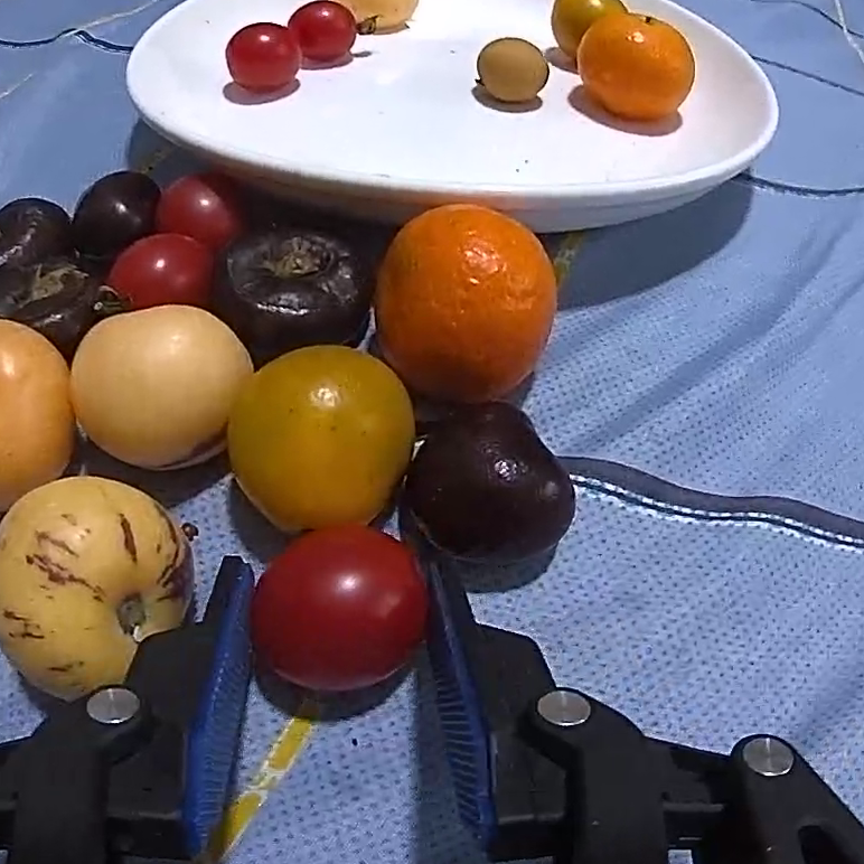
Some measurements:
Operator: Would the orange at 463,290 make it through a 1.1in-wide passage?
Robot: No
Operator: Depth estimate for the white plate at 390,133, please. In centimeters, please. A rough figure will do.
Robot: It's about 24cm away.
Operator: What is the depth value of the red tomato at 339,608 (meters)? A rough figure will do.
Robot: About 0.11m from the camera.
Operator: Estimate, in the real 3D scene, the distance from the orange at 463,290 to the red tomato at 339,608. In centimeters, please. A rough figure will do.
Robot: About 7cm apart.
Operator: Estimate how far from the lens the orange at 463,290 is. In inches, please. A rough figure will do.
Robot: 5in, roughly.
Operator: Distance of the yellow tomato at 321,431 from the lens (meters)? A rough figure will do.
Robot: 0.13m, roughly.
